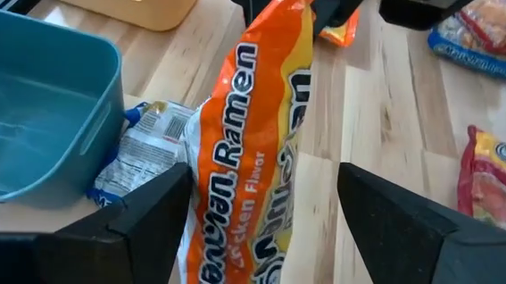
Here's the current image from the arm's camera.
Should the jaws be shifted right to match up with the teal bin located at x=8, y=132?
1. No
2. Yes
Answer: 1.
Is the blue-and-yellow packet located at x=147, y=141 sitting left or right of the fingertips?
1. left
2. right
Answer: 1.
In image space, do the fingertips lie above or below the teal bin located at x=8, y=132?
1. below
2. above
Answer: 1.
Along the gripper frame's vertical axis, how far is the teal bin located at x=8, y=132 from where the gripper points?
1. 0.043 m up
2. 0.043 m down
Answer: 2.
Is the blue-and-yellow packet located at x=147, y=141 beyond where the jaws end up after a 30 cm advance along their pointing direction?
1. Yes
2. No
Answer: 2.
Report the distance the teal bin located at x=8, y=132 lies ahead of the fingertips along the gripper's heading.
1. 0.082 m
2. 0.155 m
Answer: 2.
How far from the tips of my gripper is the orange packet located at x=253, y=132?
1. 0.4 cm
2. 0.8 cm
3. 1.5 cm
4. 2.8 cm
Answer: 4.
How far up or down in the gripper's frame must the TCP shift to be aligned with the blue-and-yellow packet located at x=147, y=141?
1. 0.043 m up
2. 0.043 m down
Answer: 2.
